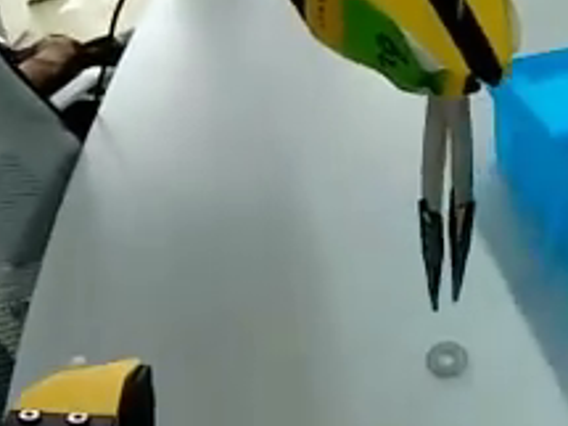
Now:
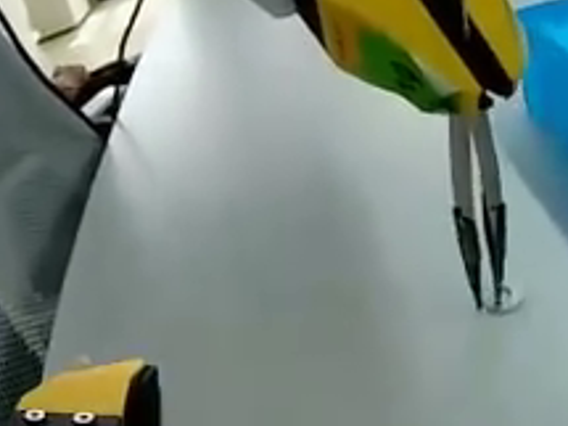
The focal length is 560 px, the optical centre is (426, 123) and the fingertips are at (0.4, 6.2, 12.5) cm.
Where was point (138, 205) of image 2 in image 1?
[111, 204]
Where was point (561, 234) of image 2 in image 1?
[513, 298]
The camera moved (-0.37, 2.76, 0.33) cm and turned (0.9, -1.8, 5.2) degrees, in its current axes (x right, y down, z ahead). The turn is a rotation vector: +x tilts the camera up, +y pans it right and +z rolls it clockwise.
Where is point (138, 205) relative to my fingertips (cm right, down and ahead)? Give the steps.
In image 1: (111, 204)
Lens distortion: too large to triangulate
Depth ≈ 27.7 cm
Right of the camera ≈ -15.8 cm
Down from the camera ≈ 4.5 cm
From the fingertips = (right, down, depth) − fingertips = (-15.8, 4.5, 27.7) − (0.4, 6.2, 12.5) = (-16.2, -1.7, 15.2) cm
Between the fingers? no
